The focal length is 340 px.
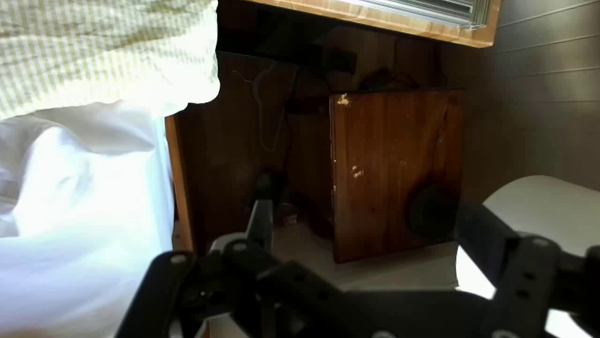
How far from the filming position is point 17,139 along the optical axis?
1.231 feet

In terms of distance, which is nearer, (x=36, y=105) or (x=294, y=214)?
(x=36, y=105)

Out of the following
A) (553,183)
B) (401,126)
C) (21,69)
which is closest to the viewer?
(21,69)

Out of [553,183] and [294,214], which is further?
[294,214]

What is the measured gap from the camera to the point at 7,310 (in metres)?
0.464

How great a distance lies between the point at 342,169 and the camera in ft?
2.781

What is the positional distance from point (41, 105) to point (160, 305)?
378 mm

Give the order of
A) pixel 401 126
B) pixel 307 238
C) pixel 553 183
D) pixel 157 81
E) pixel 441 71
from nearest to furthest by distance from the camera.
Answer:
pixel 157 81, pixel 553 183, pixel 401 126, pixel 307 238, pixel 441 71

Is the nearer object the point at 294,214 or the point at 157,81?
the point at 157,81

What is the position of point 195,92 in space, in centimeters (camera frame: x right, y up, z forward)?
(-15.1, 11.1, 48.5)

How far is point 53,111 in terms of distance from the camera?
396 mm

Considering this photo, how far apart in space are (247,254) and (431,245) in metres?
1.018

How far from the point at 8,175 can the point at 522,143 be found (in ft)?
4.371

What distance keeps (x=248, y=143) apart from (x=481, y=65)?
0.918 meters

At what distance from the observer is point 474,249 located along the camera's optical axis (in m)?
0.144

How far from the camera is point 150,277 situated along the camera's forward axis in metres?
0.100

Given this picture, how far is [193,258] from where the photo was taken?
110 mm

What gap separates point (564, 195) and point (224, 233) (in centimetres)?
105.0

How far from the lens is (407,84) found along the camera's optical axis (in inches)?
58.24

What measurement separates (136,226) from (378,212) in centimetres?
59.1

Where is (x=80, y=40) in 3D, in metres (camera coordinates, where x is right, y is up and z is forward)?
(-0.232, 0.136, 0.360)

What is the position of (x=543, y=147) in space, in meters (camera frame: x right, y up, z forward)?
(0.760, 0.076, 1.086)

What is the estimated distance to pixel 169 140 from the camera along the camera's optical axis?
674 millimetres
